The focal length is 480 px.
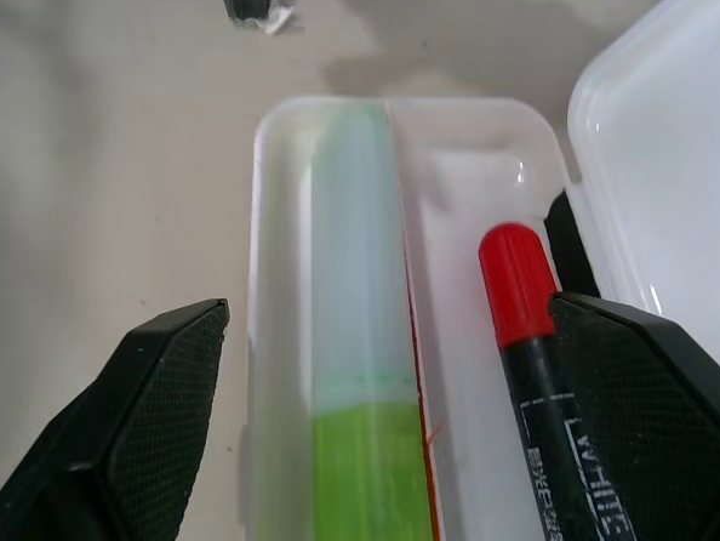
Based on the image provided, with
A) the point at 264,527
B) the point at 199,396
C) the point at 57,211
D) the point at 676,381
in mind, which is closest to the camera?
the point at 676,381

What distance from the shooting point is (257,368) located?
0.121 m

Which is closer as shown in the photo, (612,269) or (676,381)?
(676,381)

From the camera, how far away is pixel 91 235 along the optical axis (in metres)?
0.136

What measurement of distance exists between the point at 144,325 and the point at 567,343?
8.1 cm

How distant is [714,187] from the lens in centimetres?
10.6

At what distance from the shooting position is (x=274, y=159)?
0.145 meters

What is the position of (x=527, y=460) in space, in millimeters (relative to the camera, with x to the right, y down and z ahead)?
(38, 43, 108)

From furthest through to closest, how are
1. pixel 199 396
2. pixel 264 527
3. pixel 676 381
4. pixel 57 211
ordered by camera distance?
pixel 57 211 → pixel 264 527 → pixel 199 396 → pixel 676 381

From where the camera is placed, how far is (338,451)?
0.101m

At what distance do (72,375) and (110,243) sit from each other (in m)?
0.038

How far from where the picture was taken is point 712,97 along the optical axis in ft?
0.358

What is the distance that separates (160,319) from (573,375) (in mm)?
80

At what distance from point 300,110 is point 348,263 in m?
0.050

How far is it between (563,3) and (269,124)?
135 millimetres

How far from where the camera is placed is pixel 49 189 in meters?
0.141

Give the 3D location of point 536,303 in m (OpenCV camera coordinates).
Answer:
(0.043, 0.008, 0.116)

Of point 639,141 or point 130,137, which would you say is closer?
point 639,141

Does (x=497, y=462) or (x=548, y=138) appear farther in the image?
(x=548, y=138)

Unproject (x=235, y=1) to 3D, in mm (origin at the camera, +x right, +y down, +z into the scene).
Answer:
(-45, -96, 168)

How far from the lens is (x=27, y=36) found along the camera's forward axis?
165 mm

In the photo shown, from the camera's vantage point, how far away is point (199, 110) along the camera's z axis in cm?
15.7

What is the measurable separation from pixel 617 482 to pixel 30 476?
3.32 inches
